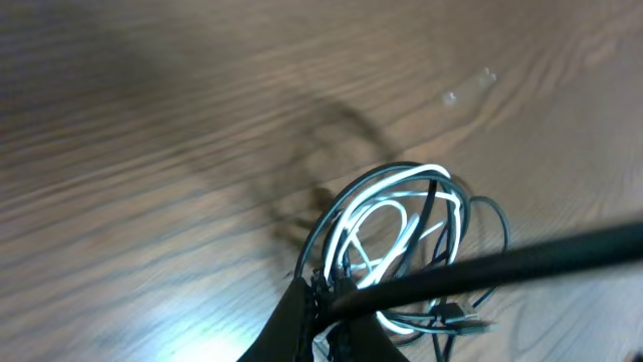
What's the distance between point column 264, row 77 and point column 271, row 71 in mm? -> 7 millimeters.
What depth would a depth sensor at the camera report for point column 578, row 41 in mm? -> 418 millimeters.
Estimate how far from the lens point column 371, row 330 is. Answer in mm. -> 65 millimeters.
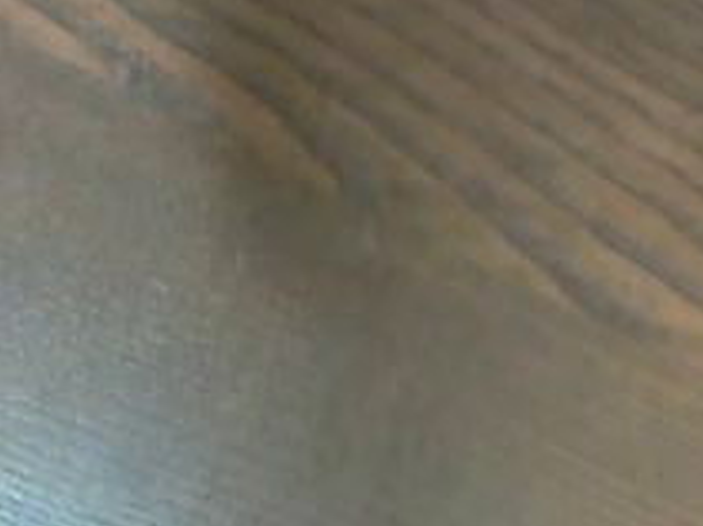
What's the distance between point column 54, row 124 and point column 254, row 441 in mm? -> 93 millimeters.
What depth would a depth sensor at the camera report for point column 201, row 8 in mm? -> 292 millimeters.
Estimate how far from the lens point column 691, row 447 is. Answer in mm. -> 309 millimeters.
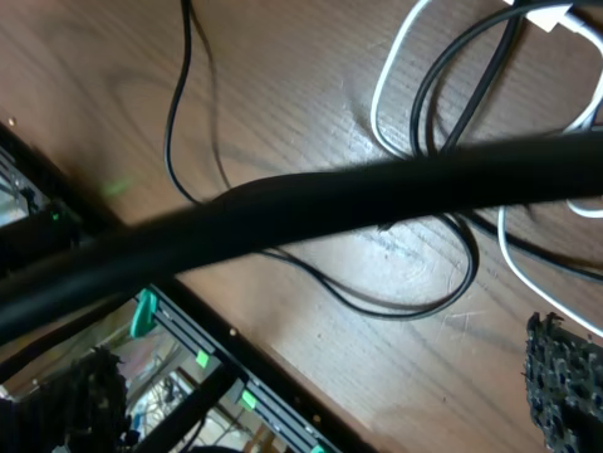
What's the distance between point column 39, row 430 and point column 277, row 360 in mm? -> 335 millimeters.
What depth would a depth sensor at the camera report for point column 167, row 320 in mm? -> 445 millimeters.
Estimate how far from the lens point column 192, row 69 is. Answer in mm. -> 289 millimeters.
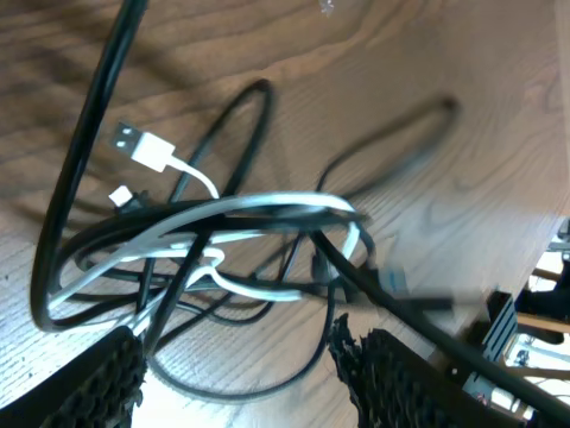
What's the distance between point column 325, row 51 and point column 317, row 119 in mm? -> 56 millimeters.
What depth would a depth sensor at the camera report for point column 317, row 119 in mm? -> 313 millimeters.
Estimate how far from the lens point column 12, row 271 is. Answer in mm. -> 178 millimeters.
